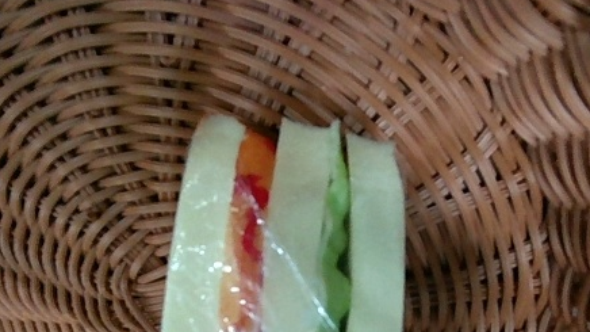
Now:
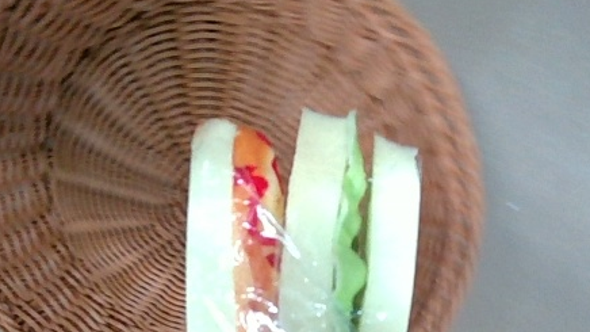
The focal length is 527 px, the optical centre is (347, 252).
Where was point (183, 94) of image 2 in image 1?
[119, 104]
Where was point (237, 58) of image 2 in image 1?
[229, 37]
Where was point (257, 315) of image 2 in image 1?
moved
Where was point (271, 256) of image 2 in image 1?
moved
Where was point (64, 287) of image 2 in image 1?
out of view
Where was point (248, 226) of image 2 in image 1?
moved
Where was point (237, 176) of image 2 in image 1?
moved
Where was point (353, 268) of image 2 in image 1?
moved
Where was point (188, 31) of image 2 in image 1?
out of view
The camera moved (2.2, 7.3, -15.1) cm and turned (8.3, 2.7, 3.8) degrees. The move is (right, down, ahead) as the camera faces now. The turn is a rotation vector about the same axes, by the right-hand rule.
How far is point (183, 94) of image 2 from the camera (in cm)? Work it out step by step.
In image 1: (119, 104)
Lens distortion: small
Without the rotation = (119, 104) rotated by (-8.3, -2.7, -3.8) degrees = (89, 197)
Shift in y = 197 - 94 = 103 px
Pixels from centre = 197 - 252 = -55 px
Depth = (focal length × move down - pixels from centre × move ahead) / shift = (527 × 7.3 - (-55) × (-15.1)) / 103 = (3847.1 - 830.5) / 103 = 3016.6 / 103 = 29.3 cm
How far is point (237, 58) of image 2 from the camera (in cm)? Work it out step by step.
In image 1: (229, 37)
Lens distortion: small
Without the rotation = (229, 37) rotated by (-8.3, -2.7, -3.8) degrees = (198, 128)
Shift in y = 128 - 58 = 70 px
Pixels from centre = 128 - 252 = -124 px
Depth = (focal length × move down - pixels from centre × move ahead) / shift = (527 × 7.3 - (-124) × (-15.1)) / 70 = (3847.1 - 1872.4) / 70 = 1974.7 / 70 = 28.2 cm
